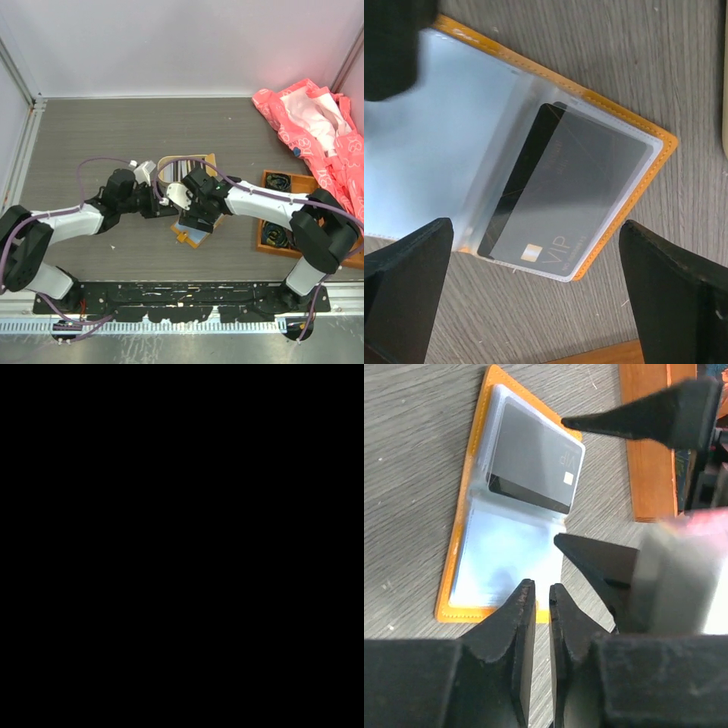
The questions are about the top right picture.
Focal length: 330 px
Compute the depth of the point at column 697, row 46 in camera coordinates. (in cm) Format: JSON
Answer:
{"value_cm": 15.1}
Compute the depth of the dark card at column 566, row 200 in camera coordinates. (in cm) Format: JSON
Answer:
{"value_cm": 15.8}
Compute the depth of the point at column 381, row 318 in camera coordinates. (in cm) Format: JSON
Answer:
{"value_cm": 8.3}
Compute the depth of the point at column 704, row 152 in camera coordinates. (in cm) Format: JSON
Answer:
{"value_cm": 18.4}
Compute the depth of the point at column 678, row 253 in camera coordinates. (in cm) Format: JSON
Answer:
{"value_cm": 10.0}
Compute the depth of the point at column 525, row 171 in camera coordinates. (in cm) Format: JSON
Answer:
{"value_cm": 14.8}
